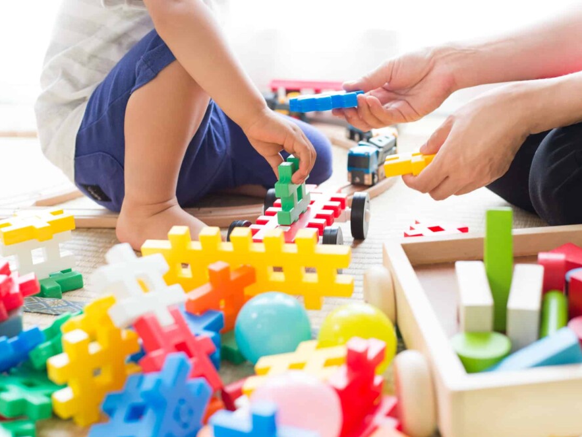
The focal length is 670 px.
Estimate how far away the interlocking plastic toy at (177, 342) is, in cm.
58.4
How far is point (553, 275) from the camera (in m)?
0.640
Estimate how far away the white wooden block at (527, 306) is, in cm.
57.0
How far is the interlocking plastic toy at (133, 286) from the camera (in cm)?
59.6
